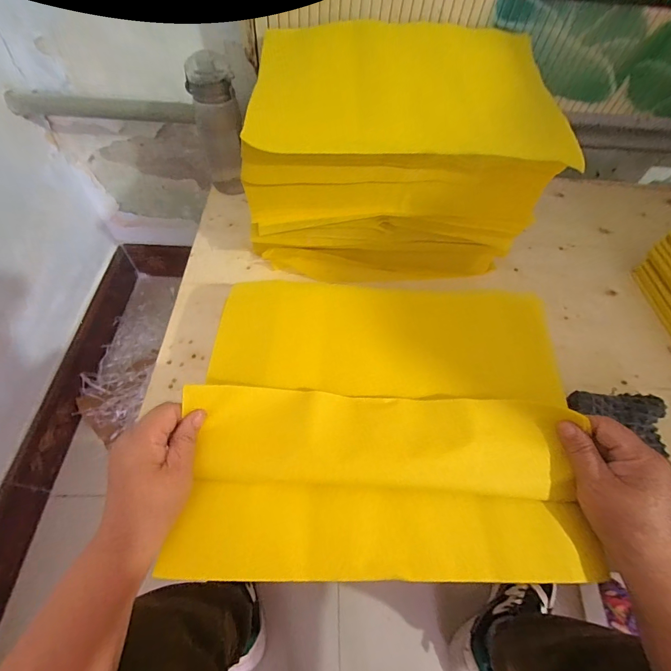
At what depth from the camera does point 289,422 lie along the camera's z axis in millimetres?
302

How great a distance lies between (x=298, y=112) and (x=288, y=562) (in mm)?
426

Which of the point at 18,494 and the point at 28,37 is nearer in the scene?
the point at 28,37

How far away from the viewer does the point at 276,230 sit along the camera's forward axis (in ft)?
1.44

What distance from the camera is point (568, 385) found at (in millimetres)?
448

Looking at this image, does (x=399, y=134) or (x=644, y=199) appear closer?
(x=399, y=134)

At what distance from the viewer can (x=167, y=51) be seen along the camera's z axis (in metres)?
0.60

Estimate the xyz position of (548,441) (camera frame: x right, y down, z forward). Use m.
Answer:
(0.189, 0.094, 0.300)

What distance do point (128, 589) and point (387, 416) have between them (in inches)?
9.03

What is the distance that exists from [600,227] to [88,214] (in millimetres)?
1117

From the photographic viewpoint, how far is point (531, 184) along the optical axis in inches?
15.75

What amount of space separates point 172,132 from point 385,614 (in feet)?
3.42

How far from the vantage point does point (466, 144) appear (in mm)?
347

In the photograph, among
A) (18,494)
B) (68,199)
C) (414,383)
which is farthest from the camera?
(68,199)

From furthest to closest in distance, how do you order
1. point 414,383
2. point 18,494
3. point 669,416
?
point 18,494, point 669,416, point 414,383

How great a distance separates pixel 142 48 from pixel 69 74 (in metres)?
0.15

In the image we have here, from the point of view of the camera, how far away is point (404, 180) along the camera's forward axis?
39.9cm

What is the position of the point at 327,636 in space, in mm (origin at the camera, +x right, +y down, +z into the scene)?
(-15, 553, 625)

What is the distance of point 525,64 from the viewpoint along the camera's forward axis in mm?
450

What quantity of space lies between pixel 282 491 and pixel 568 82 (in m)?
0.76

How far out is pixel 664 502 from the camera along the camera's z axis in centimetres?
25.2

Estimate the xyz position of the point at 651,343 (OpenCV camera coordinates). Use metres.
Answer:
(0.455, 0.011, 0.490)

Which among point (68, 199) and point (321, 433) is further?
point (68, 199)
